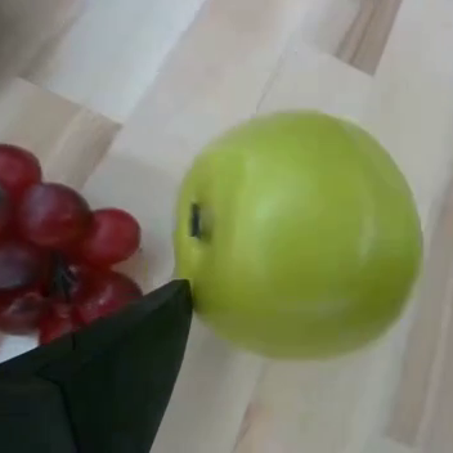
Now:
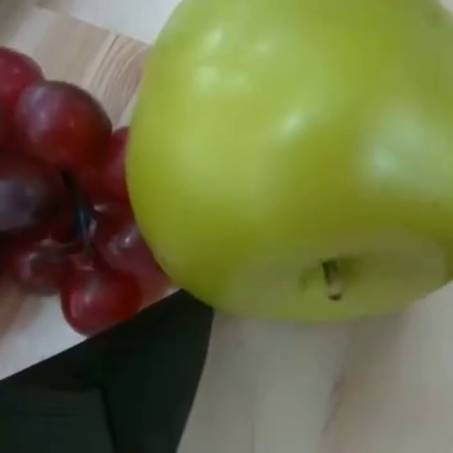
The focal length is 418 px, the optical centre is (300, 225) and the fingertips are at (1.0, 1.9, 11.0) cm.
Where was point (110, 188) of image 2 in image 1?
[86, 257]
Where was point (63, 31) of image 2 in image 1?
[40, 103]
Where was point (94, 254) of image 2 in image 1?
[71, 308]
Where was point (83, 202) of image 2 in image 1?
[62, 268]
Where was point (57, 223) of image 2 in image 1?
[38, 282]
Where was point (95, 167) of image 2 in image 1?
[76, 243]
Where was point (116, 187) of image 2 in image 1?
[91, 258]
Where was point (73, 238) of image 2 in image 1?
[53, 294]
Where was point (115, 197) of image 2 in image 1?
[89, 265]
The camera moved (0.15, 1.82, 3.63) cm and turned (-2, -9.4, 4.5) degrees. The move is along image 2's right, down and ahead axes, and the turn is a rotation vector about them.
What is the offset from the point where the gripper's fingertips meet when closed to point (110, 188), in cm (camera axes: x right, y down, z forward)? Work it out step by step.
In image 1: (86, 257)
Lens distortion: small
Without the rotation = (86, 257) rotated by (2, 9.4, -4.5) degrees = (169, 254)
Disparity in y = 254 - 188 = 66 px
Pixels from centre = 254 - 225 = 29 px
Depth = (focal length * move down - pixels from centre * move ahead) / disparity = (418 * 1.82 - 29 * 3.63) / 66 = (760.76 - 105.27) / 66 = 655.49 / 66 = 9.9 cm
Right of the camera = (x - centre x) * depth / focal length = (110 - 300) * 9.9 / 418 = -4.5 cm
Down from the camera = (y - centre y) * depth / focal length = (188 - 225) * 9.9 / 418 = -0.9 cm
Offset = (right, down, depth) - fingertips = (-4.5, -0.9, 9.9) - (1.0, 1.9, 11.0) = (-5.5, -2.8, -1.1) cm
Between the fingers? no
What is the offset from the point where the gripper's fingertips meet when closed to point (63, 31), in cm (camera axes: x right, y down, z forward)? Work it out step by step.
In image 1: (40, 103)
Lens distortion: small
Without the rotation = (40, 103) rotated by (2, 9.4, -4.5) degrees = (117, 115)
Disparity in y = 115 - 31 = 84 px
Pixels from centre = 115 - 225 = -110 px
Depth = (focal length * move down - pixels from centre * move ahead) / disparity = (418 * 1.82 - (-110) * 3.63) / 84 = (760.76 - (-399.3)) / 84 = 1160.06 / 84 = 13.8 cm
Right of the camera = (x - centre x) * depth / focal length = (63 - 300) * 13.8 / 418 = -7.8 cm
Down from the camera = (y - centre y) * depth / focal length = (31 - 225) * 13.8 / 418 = -6.4 cm
Offset = (right, down, depth) - fingertips = (-7.8, -6.4, 13.8) - (1.0, 1.9, 11.0) = (-8.8, -8.3, 2.8) cm
Between the fingers? no
